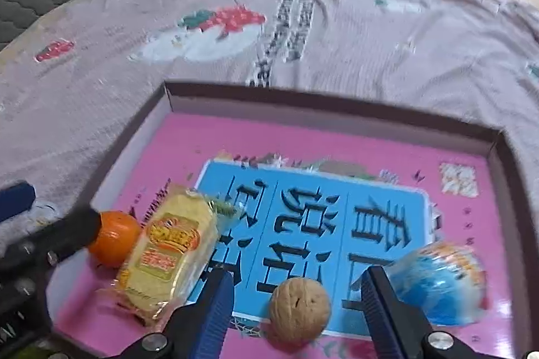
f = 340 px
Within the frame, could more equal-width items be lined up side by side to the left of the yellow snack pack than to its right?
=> no
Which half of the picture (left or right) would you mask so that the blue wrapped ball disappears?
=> right
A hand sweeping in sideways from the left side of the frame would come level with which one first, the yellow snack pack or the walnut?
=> the yellow snack pack
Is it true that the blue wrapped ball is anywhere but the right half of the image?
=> no
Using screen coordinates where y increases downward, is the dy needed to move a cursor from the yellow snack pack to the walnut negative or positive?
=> positive
